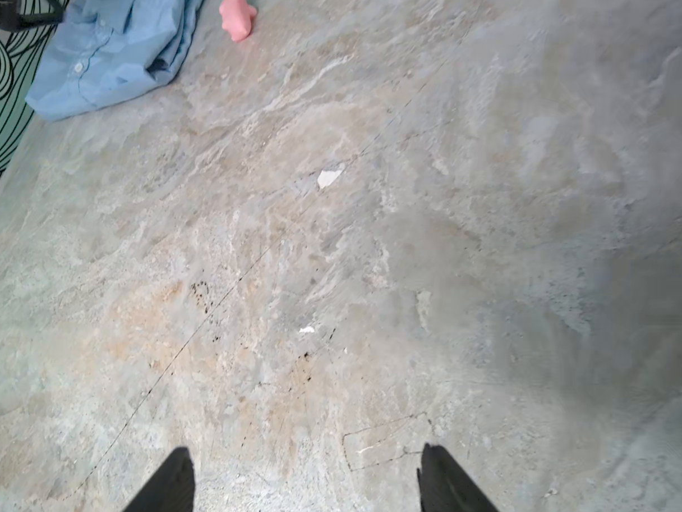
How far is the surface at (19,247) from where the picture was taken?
17.4 inches

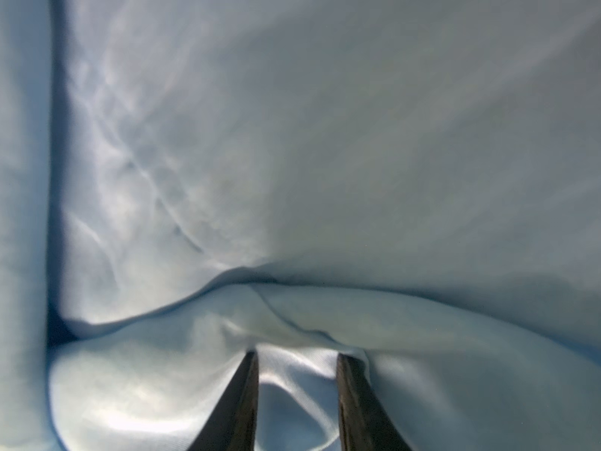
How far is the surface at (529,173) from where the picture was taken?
3.0 inches

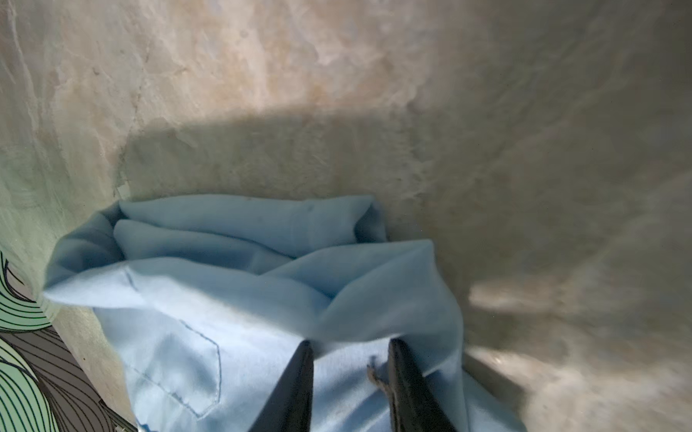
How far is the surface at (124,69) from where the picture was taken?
4.7 inches

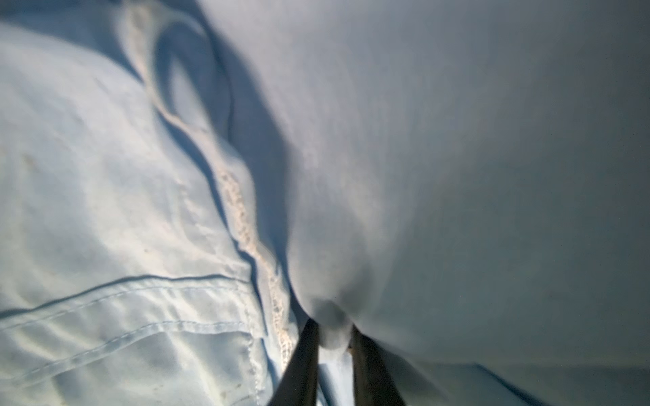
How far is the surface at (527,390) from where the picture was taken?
2.8 inches

